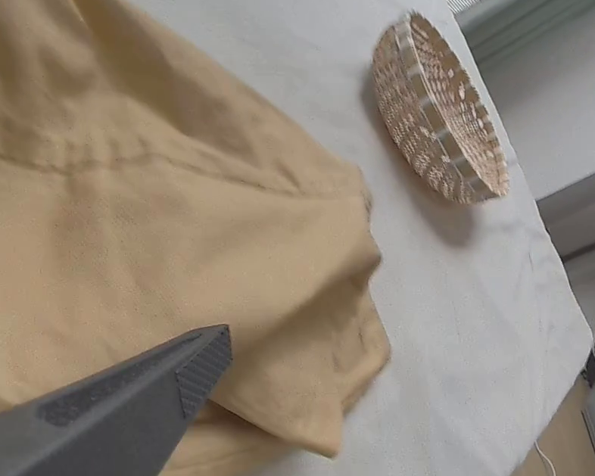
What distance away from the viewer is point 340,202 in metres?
0.251

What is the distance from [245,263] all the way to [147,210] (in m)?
0.048

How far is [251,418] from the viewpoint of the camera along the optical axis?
187 mm

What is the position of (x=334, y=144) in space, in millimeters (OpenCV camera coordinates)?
(33, -88, 366)

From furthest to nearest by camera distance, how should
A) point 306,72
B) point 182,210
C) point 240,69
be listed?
1. point 306,72
2. point 240,69
3. point 182,210

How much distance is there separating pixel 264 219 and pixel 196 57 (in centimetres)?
9.8

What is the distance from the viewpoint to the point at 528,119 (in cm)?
160.8

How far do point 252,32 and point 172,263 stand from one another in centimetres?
25.9

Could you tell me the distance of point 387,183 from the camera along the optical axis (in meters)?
0.404

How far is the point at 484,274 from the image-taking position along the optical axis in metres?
0.499

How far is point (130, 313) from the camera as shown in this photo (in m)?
0.150

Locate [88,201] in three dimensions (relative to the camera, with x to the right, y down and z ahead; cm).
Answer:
(-8.7, -1.1, 16.2)

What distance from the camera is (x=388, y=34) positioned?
1.311 ft

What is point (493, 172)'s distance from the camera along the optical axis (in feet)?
1.689

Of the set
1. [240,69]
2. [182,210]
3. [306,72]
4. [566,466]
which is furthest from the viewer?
[566,466]

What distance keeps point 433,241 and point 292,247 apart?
0.902 ft

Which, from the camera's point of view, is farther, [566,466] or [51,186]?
[566,466]

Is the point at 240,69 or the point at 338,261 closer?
the point at 338,261

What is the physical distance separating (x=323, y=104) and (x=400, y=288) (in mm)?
193

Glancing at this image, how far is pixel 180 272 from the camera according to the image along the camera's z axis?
16.5 cm

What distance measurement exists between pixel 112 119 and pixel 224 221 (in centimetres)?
7.3

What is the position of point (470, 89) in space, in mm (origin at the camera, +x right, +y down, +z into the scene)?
(273, -233, 553)

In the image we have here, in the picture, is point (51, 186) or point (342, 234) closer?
point (51, 186)
